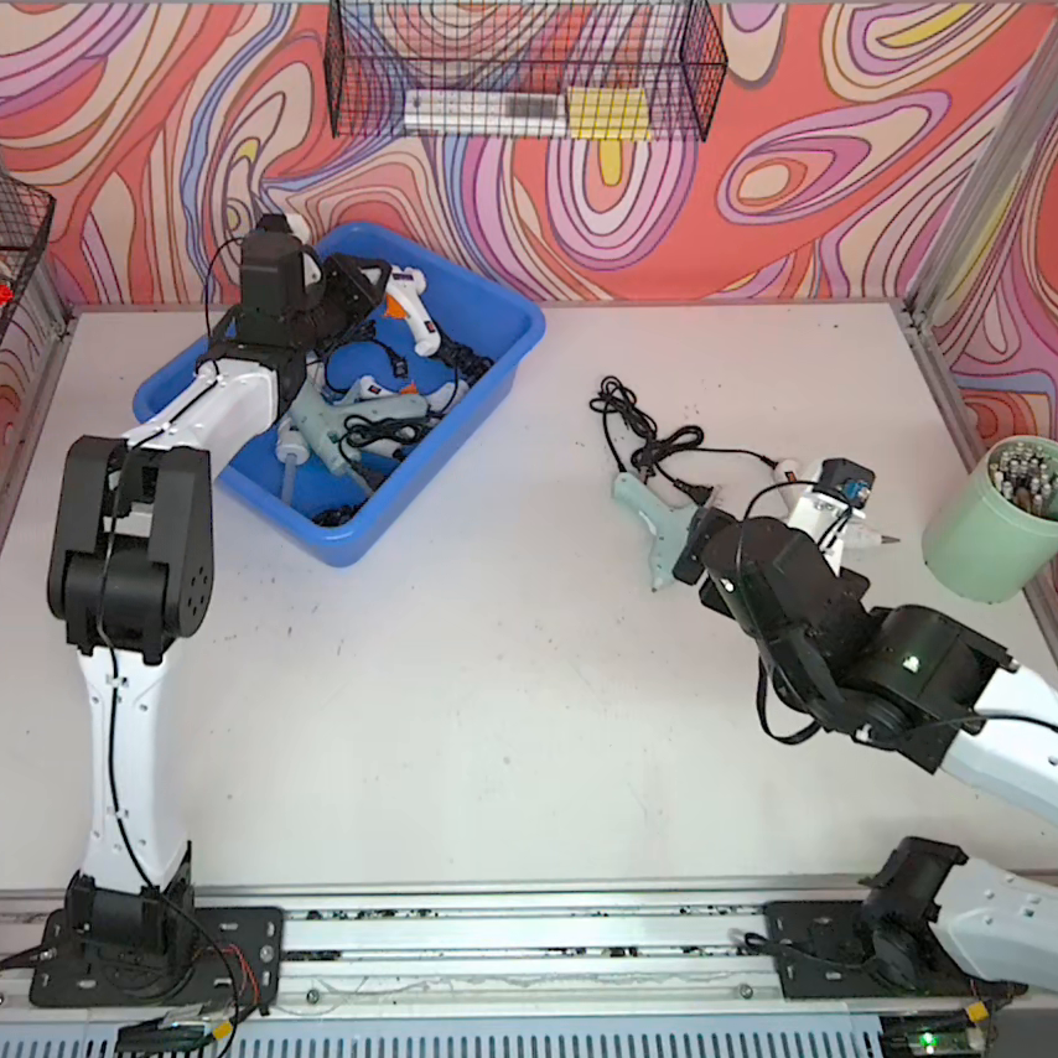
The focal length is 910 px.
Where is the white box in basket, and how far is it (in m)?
(506, 113), 0.849 m
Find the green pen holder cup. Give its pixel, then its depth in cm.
(1020, 506), 84.7 cm
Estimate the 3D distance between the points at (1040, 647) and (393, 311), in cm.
75.6
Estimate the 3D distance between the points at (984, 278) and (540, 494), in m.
0.635
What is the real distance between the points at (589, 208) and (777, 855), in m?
0.746
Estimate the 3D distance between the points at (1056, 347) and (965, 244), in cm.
22.2
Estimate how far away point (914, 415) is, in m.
1.130
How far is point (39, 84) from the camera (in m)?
1.011
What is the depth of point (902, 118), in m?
1.061
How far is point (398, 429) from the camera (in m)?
1.042
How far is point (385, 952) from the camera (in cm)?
76.3
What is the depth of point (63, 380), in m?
1.165
